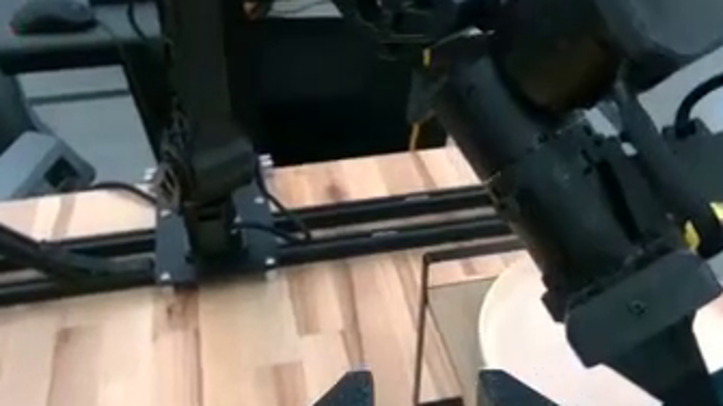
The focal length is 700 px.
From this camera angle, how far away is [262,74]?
1547mm

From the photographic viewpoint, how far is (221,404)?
24.00 inches

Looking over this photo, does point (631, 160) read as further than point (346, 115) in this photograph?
No

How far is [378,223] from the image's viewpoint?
2.666 feet

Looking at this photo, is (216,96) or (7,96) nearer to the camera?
(216,96)

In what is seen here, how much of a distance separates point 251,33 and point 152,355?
971 millimetres

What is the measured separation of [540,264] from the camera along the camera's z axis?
334 mm

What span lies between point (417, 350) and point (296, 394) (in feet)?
0.404

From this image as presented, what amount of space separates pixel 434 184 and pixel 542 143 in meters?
0.557

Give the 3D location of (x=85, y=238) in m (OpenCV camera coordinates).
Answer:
(-0.309, 0.041, 0.783)

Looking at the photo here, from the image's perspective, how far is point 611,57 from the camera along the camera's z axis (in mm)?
270

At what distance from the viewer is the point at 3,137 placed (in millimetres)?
1536

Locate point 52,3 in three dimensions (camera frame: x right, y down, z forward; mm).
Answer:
(-492, -315, 1152)

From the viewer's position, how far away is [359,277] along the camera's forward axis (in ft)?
2.443

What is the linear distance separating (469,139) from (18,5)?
3.624 ft

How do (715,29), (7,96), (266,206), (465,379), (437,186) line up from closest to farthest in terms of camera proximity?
(715,29), (465,379), (266,206), (437,186), (7,96)

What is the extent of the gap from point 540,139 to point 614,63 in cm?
5.4

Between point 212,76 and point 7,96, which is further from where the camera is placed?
point 7,96

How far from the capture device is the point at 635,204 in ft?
1.011

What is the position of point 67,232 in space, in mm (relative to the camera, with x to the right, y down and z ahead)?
(-339, 35, 810)

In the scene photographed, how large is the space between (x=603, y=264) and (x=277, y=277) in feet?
1.572

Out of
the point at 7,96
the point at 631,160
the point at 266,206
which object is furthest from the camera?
the point at 7,96

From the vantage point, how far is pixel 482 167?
336 mm
